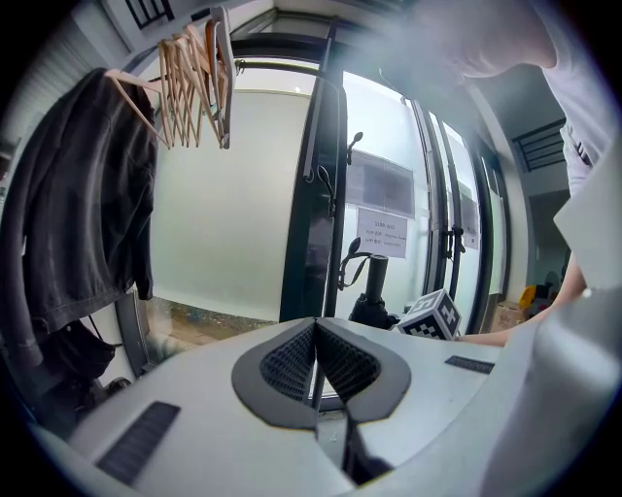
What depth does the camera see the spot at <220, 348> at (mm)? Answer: The z-distance from the camera to the spot at <220, 348> is 61 millimetres.
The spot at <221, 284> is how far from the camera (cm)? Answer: From where the picture was taken, the spot at <221, 284> is about 54.6 centimetres away.
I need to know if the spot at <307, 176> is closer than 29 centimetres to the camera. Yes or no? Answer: No.
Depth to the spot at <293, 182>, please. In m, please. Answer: From where the picture was taken, the spot at <293, 182> is about 0.560 metres away.
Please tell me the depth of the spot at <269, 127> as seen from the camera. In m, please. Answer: The estimated depth of the spot at <269, 127> from the camera is 0.582 metres.
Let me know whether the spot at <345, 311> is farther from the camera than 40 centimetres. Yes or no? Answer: Yes.
